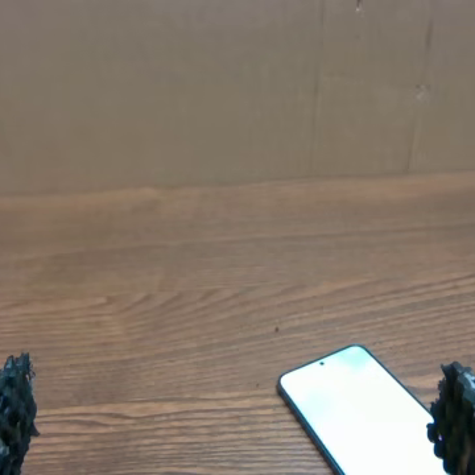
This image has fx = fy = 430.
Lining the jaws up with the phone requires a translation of 3in right and 6in down.
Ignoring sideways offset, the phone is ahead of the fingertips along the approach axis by 5in.
